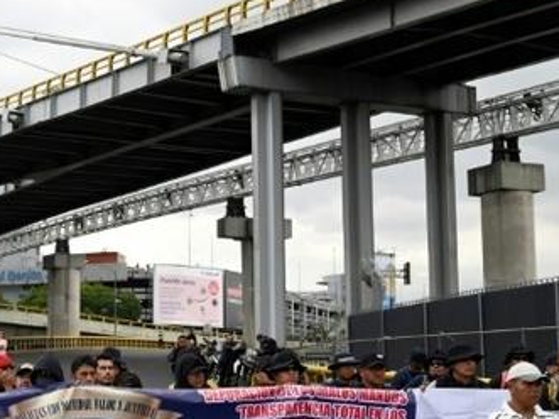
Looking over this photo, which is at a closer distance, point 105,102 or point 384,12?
point 384,12

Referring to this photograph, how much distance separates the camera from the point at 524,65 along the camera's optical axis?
43965 mm

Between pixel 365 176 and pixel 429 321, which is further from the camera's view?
pixel 365 176

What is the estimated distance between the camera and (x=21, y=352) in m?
62.0

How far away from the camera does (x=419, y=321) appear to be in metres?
37.4

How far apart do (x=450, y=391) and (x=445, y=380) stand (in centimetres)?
89

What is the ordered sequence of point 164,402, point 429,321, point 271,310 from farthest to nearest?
point 271,310, point 429,321, point 164,402

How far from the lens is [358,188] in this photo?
47.1 meters

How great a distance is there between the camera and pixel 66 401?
8.62m

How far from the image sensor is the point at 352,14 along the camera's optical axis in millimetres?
40451

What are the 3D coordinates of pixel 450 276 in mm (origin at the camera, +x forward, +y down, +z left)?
(47235, 2258, -5681)

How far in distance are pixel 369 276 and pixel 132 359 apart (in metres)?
13.1

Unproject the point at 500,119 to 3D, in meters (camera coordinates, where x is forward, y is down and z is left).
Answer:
(63.03, -4.01, -9.76)

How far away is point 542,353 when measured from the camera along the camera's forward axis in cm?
2993

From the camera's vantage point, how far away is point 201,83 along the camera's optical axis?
45.9m

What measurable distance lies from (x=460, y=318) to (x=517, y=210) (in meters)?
15.3

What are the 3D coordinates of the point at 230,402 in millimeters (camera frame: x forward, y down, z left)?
(9234, 1302, 329)

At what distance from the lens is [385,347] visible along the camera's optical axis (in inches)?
1583

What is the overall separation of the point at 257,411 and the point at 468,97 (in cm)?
4033

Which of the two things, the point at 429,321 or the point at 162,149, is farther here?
the point at 162,149

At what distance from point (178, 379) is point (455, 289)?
35666 mm

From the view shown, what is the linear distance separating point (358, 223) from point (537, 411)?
126 ft

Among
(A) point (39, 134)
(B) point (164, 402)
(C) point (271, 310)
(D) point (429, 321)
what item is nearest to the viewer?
(B) point (164, 402)
